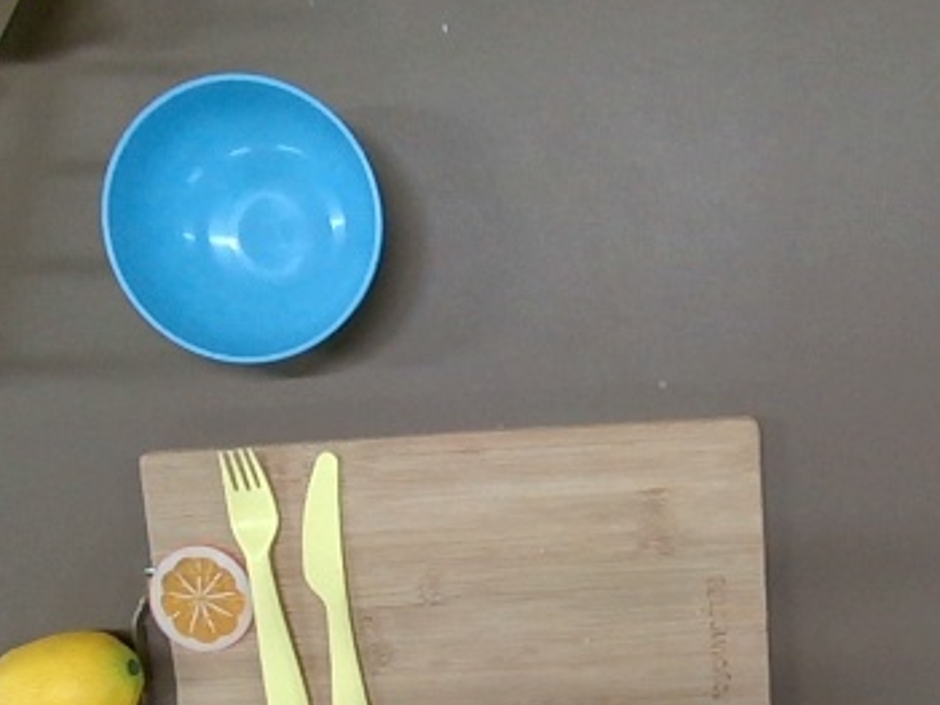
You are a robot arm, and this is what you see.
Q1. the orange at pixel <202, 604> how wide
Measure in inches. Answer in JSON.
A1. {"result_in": 2.2}

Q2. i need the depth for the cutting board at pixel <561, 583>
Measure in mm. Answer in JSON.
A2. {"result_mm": 558}

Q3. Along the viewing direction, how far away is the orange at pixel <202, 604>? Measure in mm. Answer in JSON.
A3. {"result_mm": 559}

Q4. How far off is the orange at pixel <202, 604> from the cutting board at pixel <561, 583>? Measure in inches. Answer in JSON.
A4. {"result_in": 7.7}

